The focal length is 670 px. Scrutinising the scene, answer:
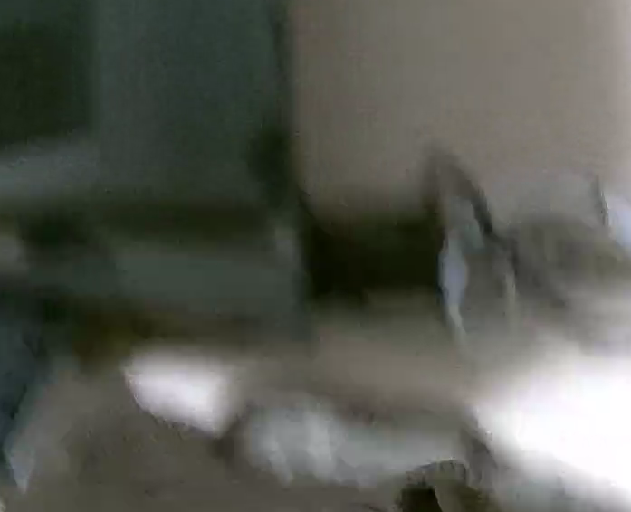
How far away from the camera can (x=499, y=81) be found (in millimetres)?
364

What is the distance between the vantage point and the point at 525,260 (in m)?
0.313

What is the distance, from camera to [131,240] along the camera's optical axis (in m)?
0.271

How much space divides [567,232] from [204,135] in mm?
201

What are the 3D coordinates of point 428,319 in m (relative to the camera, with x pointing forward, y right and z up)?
(0.373, 0.063, -0.035)

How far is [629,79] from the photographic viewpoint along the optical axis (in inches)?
12.85

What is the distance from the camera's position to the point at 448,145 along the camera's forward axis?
1.287 feet

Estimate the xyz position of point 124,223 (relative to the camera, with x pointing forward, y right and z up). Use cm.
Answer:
(27.1, -7.9, 1.5)

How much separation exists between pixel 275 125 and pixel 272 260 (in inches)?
1.87

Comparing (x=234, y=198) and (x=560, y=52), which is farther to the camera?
(x=560, y=52)

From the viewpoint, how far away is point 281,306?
23.8 cm

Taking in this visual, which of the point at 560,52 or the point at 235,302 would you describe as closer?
the point at 235,302

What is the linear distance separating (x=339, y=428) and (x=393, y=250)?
0.412 feet

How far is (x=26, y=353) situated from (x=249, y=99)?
0.202 metres

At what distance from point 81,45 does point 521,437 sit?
248mm

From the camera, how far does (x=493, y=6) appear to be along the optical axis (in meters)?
0.349

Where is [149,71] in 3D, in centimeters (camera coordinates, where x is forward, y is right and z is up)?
(23.8, -6.3, 6.8)

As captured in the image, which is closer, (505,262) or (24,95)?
(24,95)

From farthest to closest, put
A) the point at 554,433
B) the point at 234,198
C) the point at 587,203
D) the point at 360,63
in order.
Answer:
the point at 360,63 → the point at 587,203 → the point at 554,433 → the point at 234,198

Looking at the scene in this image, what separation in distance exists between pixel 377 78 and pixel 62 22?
7.98 inches

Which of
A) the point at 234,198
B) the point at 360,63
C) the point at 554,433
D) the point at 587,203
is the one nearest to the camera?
the point at 234,198

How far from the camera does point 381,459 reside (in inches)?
10.83

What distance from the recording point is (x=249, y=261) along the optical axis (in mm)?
242
